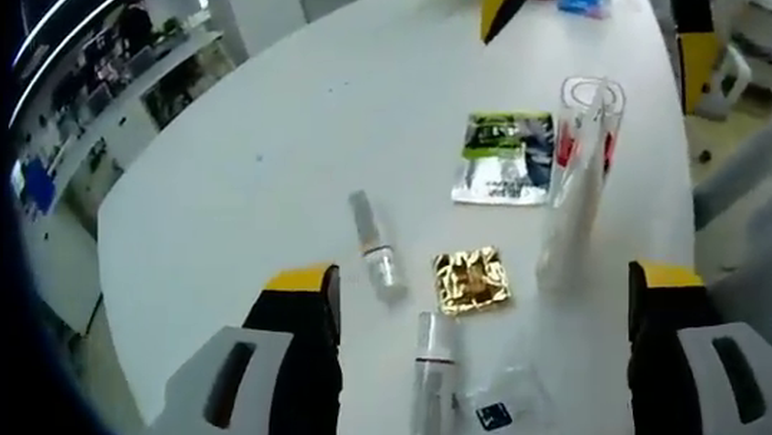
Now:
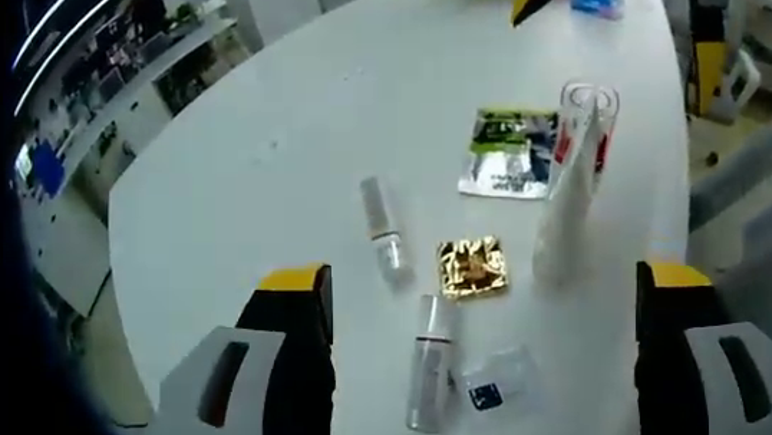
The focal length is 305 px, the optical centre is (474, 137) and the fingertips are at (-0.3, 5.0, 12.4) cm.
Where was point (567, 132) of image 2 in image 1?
[569, 132]
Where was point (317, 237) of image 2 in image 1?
[305, 253]
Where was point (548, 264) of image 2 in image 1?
[557, 275]
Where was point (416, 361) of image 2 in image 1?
[417, 384]
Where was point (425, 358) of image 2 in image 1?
[426, 381]
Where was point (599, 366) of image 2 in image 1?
[611, 377]
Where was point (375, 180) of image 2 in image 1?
[363, 193]
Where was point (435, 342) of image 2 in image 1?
[435, 363]
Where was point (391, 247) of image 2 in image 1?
[383, 262]
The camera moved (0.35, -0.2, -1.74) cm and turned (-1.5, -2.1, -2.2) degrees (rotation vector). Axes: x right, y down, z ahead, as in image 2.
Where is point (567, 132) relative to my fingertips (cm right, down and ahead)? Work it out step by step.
Match in image 1: (569, 132)
Lens distortion: small
With the camera's turn undone = (569, 132) rotated by (1.5, 2.1, 2.2) degrees = (582, 128)
Shift in x = 582 − 567 = 15 px
Pixels from centre = 582 − 474 = 108 px
Depth = (focal length × move right − pixels from centre × move ahead) ÷ shift = (305 × 0.35 − 108 × (-1.74)) ÷ 15 = (106.75 − (-187.92)) ÷ 15 = 294.67 ÷ 15 = 19.6 cm
Right of the camera ≈ 6.2 cm
Down from the camera ≈ -0.3 cm
From the fingertips = (right, down, depth) − fingertips = (6.2, -0.3, 19.6) − (-0.3, 5.0, 12.4) = (6.5, -5.3, 7.2) cm
Between the fingers? no
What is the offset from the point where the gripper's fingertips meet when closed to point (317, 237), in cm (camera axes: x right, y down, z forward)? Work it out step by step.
Match in image 1: (305, 253)
Lens distortion: too large to triangulate
Depth by eye ≈ 30.0 cm
Right of the camera ≈ -17.8 cm
Down from the camera ≈ 11.4 cm
From the fingertips = (right, down, depth) − fingertips = (-17.8, 11.4, 30.0) − (-0.3, 5.0, 12.4) = (-17.5, 6.4, 17.6) cm
Between the fingers? no
